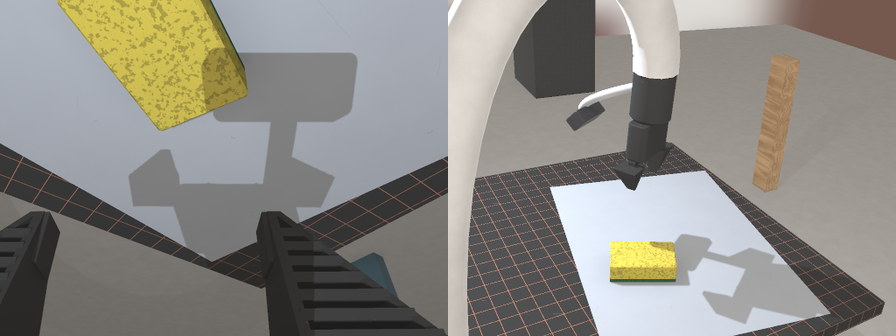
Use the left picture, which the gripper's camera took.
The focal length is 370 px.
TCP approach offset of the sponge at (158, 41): 135 millimeters.
